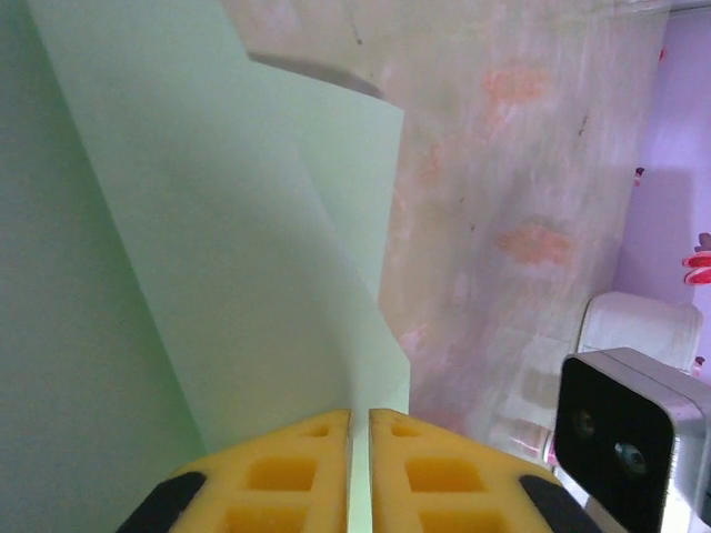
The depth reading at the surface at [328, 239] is 9.6 centimeters.
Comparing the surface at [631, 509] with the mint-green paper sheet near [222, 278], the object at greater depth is the surface at [631, 509].
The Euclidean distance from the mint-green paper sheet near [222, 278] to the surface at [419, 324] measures 8.5 centimeters.
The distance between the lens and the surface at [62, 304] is 6.0 centimeters.
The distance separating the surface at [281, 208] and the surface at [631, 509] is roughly 12.7 centimeters.
